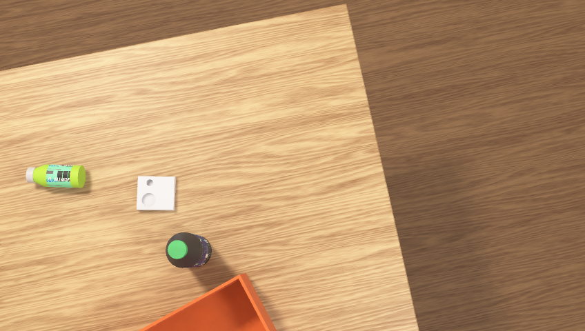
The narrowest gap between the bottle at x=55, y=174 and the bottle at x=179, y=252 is 21.8 cm.
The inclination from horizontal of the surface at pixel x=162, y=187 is 0 degrees.
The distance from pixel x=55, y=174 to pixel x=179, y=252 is 33.2 cm.
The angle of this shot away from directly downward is 9 degrees.
